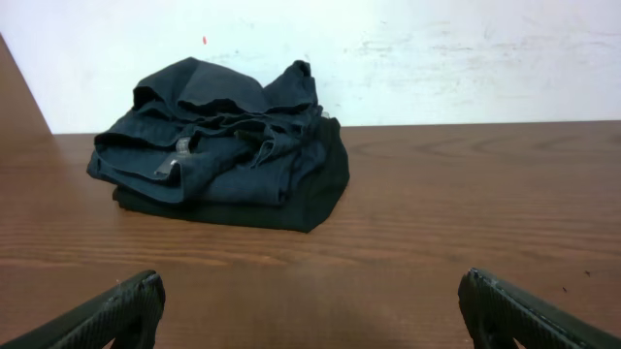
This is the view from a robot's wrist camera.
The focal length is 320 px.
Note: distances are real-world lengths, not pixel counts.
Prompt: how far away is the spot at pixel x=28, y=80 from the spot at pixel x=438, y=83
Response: 76.4 centimetres.

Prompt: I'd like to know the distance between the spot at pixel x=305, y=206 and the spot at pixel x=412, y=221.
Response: 12.9 centimetres.

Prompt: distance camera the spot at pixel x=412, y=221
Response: 37.3 centimetres.

